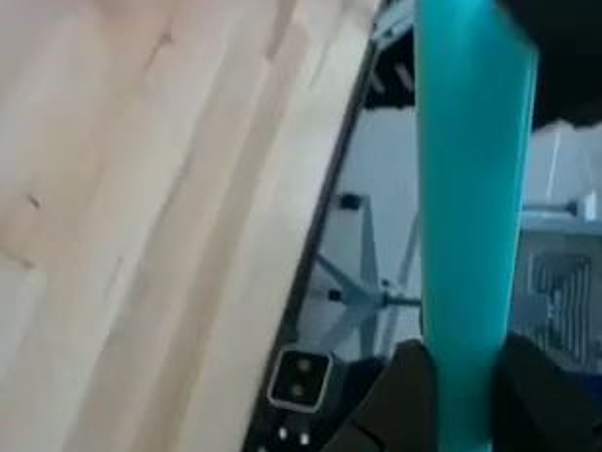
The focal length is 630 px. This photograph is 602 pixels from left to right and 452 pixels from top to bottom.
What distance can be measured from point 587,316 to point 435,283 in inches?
57.29

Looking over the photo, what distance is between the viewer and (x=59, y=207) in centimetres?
33.8

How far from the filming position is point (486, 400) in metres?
0.079

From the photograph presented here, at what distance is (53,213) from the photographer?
335mm

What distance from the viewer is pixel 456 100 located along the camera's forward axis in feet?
0.246

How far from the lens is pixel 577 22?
0.212ft

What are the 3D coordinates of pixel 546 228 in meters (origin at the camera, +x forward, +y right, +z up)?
(1.549, 0.629, -0.006)

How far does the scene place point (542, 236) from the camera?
1.544m

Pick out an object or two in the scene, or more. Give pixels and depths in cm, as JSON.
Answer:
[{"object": "teal handle", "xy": [472, 191], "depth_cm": 8.1}]

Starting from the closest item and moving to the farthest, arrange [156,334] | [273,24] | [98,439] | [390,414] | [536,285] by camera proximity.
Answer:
1. [390,414]
2. [98,439]
3. [156,334]
4. [273,24]
5. [536,285]

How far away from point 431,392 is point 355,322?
1.881 m

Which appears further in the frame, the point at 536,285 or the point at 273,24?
the point at 536,285

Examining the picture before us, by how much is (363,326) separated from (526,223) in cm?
63.1

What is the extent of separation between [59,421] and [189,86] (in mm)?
206

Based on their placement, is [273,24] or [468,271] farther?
[273,24]

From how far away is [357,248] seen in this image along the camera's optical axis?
2.055 m

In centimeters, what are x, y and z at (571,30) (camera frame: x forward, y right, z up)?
(6.5, 2.9, 2.1)

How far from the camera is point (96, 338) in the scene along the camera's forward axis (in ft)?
1.165
